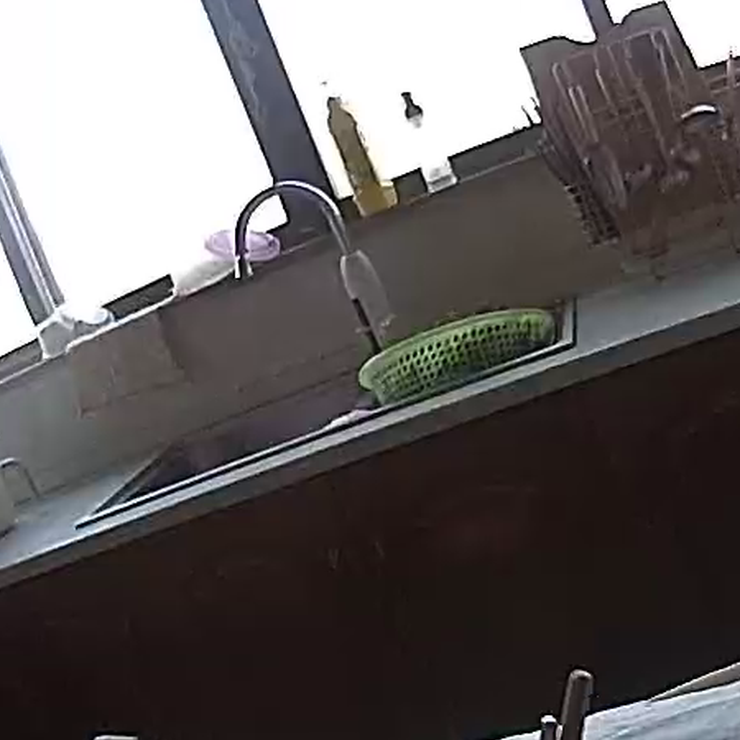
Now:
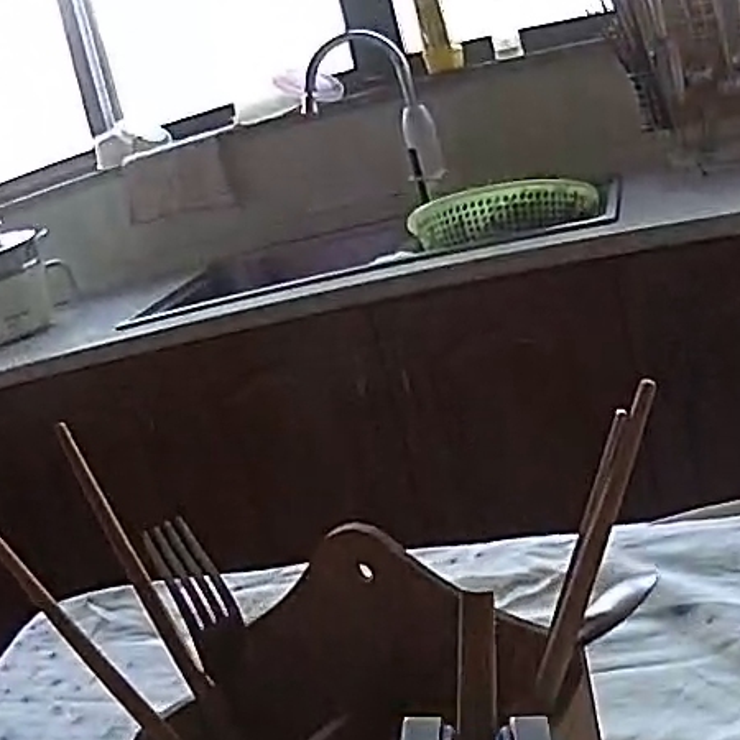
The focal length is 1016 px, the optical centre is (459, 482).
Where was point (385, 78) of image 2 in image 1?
[319, 228]
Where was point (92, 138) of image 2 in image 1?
[34, 327]
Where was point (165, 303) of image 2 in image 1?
[124, 493]
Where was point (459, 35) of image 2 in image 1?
[388, 171]
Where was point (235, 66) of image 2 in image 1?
[165, 231]
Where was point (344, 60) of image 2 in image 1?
[276, 214]
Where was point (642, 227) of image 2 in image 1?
[602, 348]
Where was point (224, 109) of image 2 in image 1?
[161, 281]
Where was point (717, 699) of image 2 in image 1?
out of view
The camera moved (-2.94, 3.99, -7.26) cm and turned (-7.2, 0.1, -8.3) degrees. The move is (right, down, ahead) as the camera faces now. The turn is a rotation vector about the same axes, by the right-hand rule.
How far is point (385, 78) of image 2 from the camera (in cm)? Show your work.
Same point in image 1: (319, 228)
Lens distortion: too large to triangulate
Depth by eye ≈ 174.6 cm
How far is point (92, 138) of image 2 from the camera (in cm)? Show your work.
Same point in image 1: (34, 327)
Lens distortion: too large to triangulate
Depth by eye ≈ 193.2 cm
